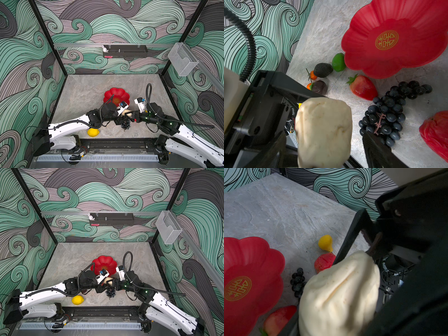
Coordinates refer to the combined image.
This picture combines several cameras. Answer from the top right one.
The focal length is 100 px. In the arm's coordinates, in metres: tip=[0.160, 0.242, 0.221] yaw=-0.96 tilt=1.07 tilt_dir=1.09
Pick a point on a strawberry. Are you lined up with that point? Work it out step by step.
Strawberry: pixel (363, 87)
Spot straight below the gripper: (323, 136)
Offset right in the picture ~ -0.004 m
Offset up in the picture ~ 0.098 m
Picture right, in the arm's axes = (cos(yaw), sin(yaw)) = (cos(-0.96), sin(-0.96)) = (0.574, -0.819)
Picture up, in the arm's axes = (-sin(yaw), cos(yaw)) = (0.819, 0.574)
Move = offset right * picture right + offset up * picture up = -0.004 * (0.574, -0.819) + 0.098 * (0.819, 0.574) = (0.078, 0.060) m
New position = tip + move = (0.160, 0.242) + (0.078, 0.060) = (0.238, 0.302) m
Length of the move = sqrt(0.078**2 + 0.060**2) = 0.098 m
Lined up (within 0.02 m)? 0.098 >= 0.02, so no
